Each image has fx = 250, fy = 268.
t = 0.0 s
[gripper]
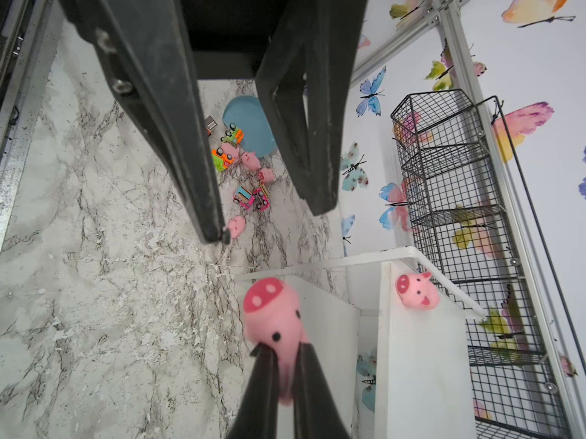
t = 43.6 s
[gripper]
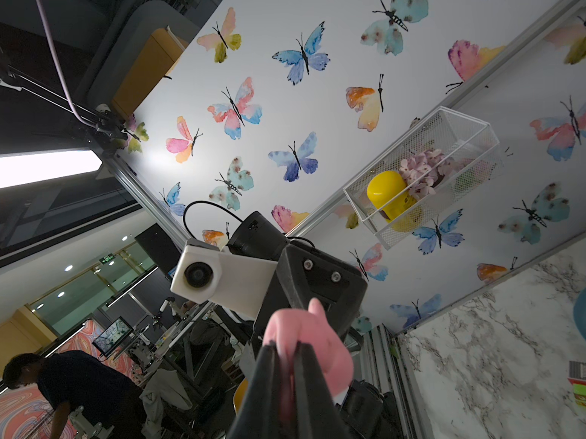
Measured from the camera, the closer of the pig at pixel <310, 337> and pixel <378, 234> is the pig at pixel <310, 337>.
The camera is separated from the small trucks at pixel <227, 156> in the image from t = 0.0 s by 53.3 cm.
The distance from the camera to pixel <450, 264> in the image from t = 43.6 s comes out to 71.5 cm.
